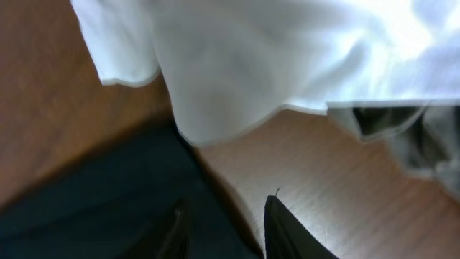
[request] Robot: what's my move to the dark fabric at (91, 215) in my own frame, on all axes?
[reply] Left 9.5 cm, down 5.1 cm and forward 4.9 cm
